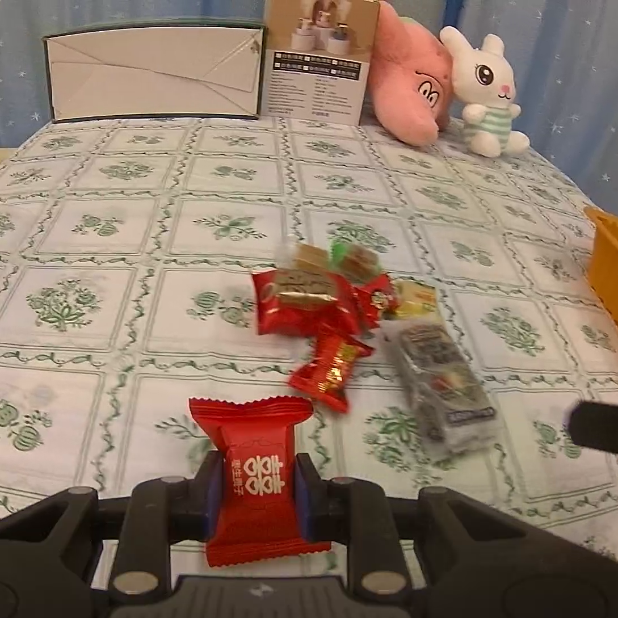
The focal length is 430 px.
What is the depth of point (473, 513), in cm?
8.1
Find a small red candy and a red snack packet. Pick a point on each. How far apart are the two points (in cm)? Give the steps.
Small red candy: at (294, 301), depth ≈ 22.3 cm
Red snack packet: at (253, 434), depth ≈ 14.8 cm
Gap in the image plane ≈ 6.1 cm
Depth gap = 22.3 − 14.8 = 7.5 cm
Total distance = √(gap in the image plane² + depth gap²) = √(6.1² + 7.5²) = 9.7 cm
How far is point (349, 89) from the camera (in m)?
0.459
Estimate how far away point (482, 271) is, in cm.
30.6
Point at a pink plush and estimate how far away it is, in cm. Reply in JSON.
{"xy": [411, 65], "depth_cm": 43.8}
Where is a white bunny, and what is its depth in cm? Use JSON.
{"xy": [480, 75], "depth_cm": 40.6}
